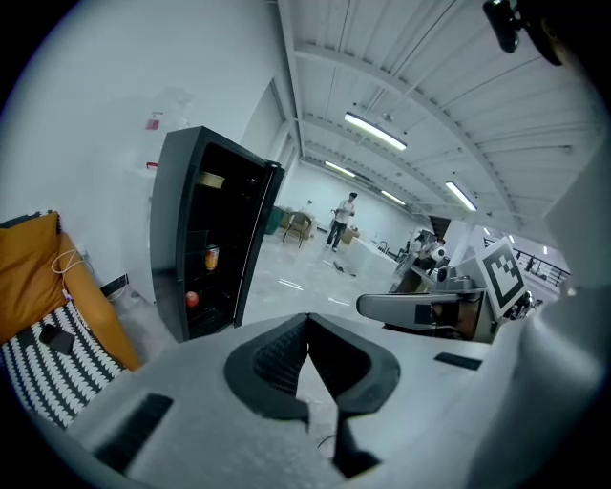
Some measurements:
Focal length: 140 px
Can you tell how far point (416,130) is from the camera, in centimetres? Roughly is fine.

It's about 169 cm away.

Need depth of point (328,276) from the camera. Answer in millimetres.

Somewhere near 2296 mm.

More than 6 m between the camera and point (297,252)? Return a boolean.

False

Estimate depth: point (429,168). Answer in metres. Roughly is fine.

It's roughly 2.52 m from the lens.

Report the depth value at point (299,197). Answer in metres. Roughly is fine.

Estimated at 4.79 m.

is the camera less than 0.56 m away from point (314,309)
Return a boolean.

False

